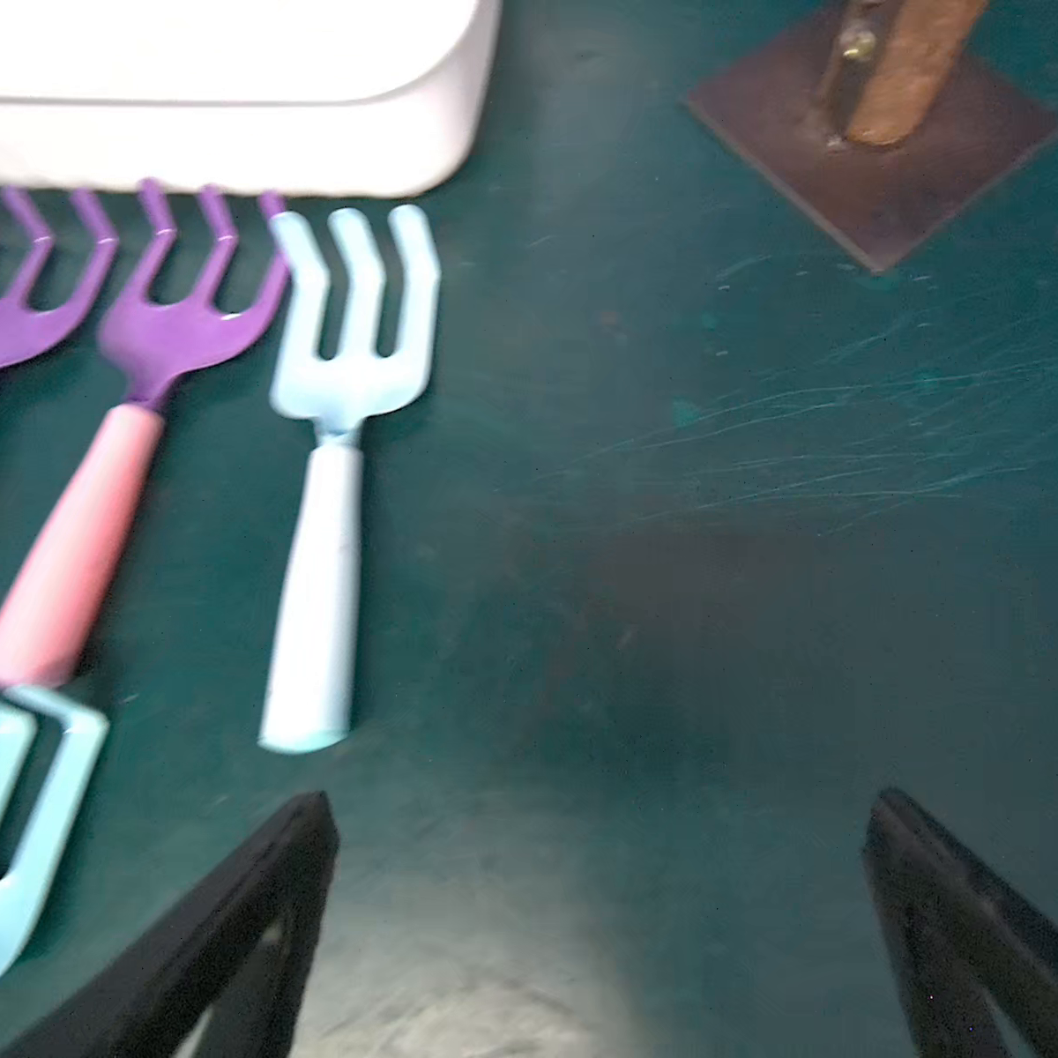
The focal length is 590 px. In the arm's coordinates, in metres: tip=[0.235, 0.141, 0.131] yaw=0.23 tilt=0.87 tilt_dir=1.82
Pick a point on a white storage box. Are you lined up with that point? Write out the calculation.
White storage box: at (379, 108)
Where the gripper would land if it went straight down: (598, 810)
Gap right in the picture ~ -0.089 m
Gap up in the picture ~ 0.247 m
Picture right, in the arm's axes = (cos(yaw), sin(yaw)) = (cos(0.23), sin(0.23)) = (0.974, 0.228)
Picture up, in the arm's axes = (-sin(yaw), cos(yaw)) = (-0.228, 0.974)
Move = gap right * picture right + gap up * picture up = -0.089 * (0.974, 0.228) + 0.247 * (-0.228, 0.974) = (-0.143, 0.220) m
Goal = tip + move = (0.235, 0.141) + (-0.143, 0.220) = (0.092, 0.361) m
Distance to move = sqrt((-0.143)**2 + 0.220**2) = 0.262 m
Lined up (within 0.02 m)? 0.262 >= 0.02, so no
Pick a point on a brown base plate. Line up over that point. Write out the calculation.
Brown base plate: at (879, 196)
Where the gripper would land if it went straight down: (598, 810)
Gap right in the picture ~ 0.146 m
Gap up in the picture ~ 0.270 m
Picture right, in the arm's axes = (cos(yaw), sin(yaw)) = (cos(0.23), sin(0.23)) = (0.974, 0.228)
Picture up, in the arm's axes = (-sin(yaw), cos(yaw)) = (-0.228, 0.974)
Move = gap right * picture right + gap up * picture up = 0.146 * (0.974, 0.228) + 0.270 * (-0.228, 0.974) = (0.081, 0.296) m
Goal = tip + move = (0.235, 0.141) + (0.081, 0.296) = (0.316, 0.437) m
Distance to move = sqrt(0.081**2 + 0.296**2) = 0.307 m
Lined up already (within 0.02 m)? 0.307 >= 0.02, so no
